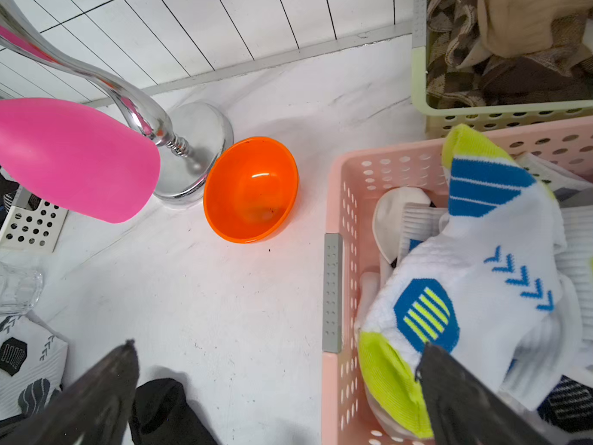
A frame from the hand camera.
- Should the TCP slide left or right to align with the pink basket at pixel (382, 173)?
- For alignment with the pink basket at pixel (382, 173), the direction of travel is right.
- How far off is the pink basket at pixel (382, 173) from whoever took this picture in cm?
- The pink basket at pixel (382, 173) is at a depth of 26.2 cm.
